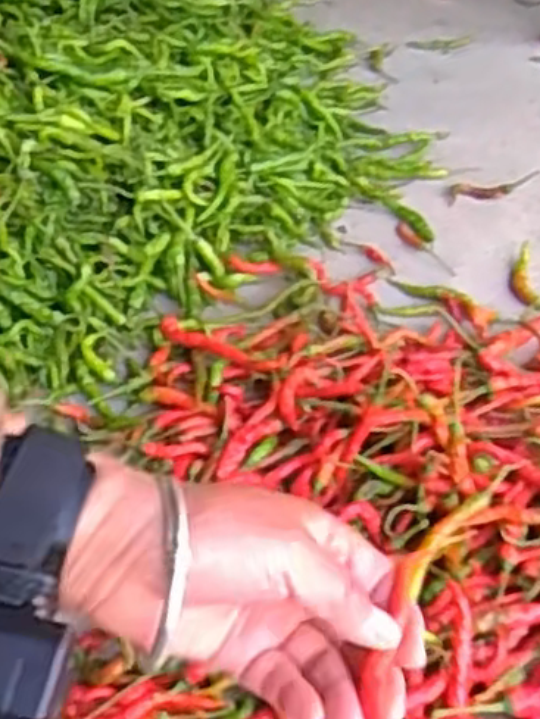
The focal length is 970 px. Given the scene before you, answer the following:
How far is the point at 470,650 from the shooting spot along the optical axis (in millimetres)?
580

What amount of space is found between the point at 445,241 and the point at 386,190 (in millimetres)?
95

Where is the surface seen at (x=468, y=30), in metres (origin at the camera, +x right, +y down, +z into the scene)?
(0.270, -0.449, 1.318)

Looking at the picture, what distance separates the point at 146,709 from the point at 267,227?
0.485 m

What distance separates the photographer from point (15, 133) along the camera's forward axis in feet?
2.744

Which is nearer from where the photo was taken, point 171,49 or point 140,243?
point 140,243

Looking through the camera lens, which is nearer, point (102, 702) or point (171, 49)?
point (102, 702)

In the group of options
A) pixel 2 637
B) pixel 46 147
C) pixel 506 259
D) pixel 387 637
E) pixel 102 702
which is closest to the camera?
pixel 2 637

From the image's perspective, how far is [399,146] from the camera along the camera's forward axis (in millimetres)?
1057

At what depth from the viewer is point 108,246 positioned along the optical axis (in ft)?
2.821

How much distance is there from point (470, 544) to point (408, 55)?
78.9 cm

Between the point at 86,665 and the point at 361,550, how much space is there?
0.300 m

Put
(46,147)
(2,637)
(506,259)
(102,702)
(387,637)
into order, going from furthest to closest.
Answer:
1. (506,259)
2. (46,147)
3. (102,702)
4. (387,637)
5. (2,637)

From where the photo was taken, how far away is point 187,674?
1.912 ft

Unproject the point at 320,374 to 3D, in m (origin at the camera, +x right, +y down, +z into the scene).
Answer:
(0.039, 0.011, 0.765)

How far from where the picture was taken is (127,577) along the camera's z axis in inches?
12.72

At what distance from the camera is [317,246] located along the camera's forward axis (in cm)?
92.8

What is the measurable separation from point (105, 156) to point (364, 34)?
1.782ft

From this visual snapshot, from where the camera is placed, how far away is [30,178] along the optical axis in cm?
81.5

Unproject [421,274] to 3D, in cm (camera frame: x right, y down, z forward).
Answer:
(14.2, -8.0, 91.2)

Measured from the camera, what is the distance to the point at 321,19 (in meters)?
1.358

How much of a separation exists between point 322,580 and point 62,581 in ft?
0.286
